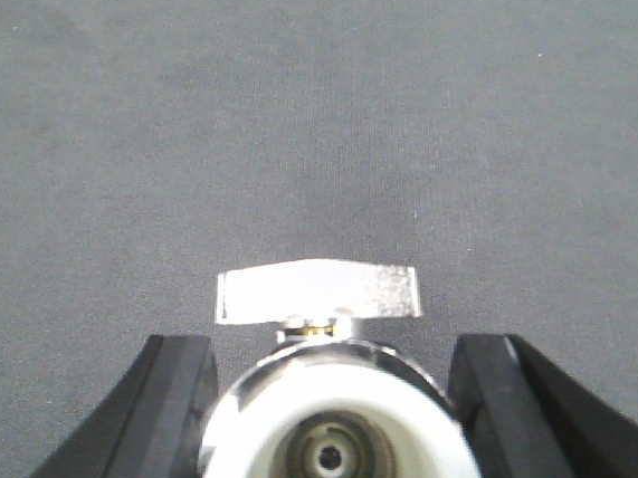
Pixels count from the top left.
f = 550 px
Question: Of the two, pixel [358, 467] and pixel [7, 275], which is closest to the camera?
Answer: pixel [358, 467]

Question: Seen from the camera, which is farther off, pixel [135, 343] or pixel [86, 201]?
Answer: pixel [86, 201]

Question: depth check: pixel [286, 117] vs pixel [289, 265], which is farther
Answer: pixel [286, 117]

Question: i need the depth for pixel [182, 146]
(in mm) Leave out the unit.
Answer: 454

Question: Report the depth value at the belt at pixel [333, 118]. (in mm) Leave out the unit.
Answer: 467

